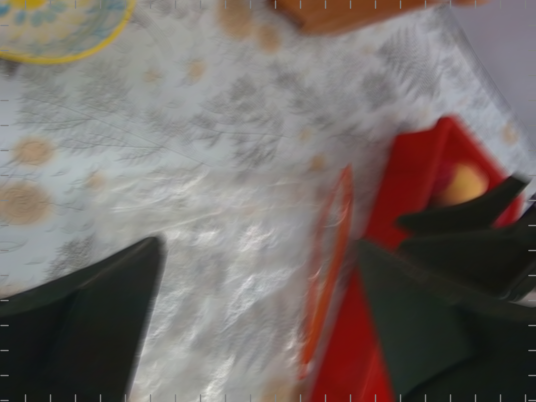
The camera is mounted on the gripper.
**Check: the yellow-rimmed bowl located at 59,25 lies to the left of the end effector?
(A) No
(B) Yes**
B

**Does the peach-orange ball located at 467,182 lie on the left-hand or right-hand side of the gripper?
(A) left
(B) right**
B

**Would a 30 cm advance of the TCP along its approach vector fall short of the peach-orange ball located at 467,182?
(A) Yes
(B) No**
B

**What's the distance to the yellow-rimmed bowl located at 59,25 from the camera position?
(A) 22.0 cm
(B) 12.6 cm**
A

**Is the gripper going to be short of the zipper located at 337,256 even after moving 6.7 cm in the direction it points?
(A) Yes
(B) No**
A

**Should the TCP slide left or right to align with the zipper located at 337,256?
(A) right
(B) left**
A

